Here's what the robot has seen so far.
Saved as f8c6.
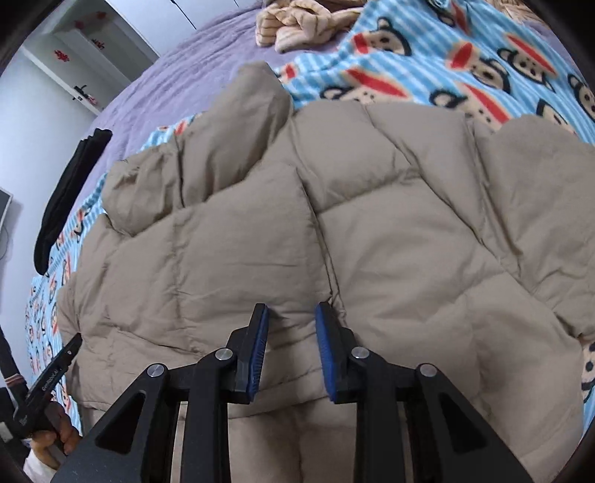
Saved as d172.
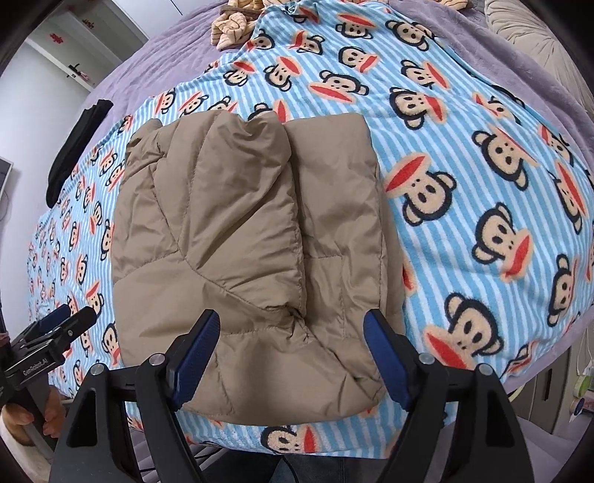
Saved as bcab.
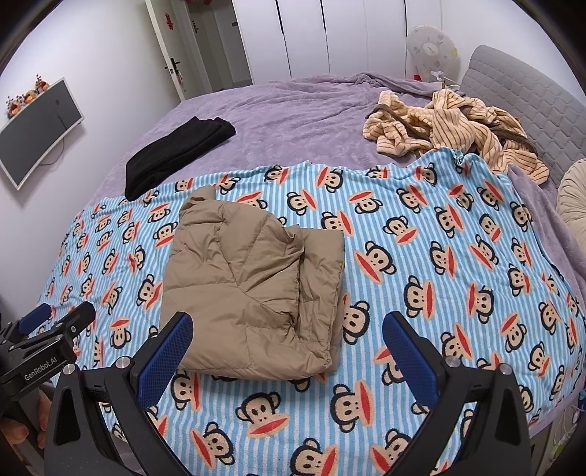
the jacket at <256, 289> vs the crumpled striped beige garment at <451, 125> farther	crumpled striped beige garment
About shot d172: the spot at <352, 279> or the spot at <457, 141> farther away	spot at <457, 141>
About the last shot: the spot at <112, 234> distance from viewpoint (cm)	54.8
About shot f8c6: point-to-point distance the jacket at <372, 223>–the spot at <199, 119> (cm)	15.8
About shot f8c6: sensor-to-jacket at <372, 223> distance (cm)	11.2
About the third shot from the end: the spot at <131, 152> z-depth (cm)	31.8
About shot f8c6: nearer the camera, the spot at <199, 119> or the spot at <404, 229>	spot at <404, 229>
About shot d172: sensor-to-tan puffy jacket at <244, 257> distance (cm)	14.6
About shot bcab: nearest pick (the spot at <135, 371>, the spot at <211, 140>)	spot at <135, 371>
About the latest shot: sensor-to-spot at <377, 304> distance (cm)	36.7
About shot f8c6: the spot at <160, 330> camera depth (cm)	12.8
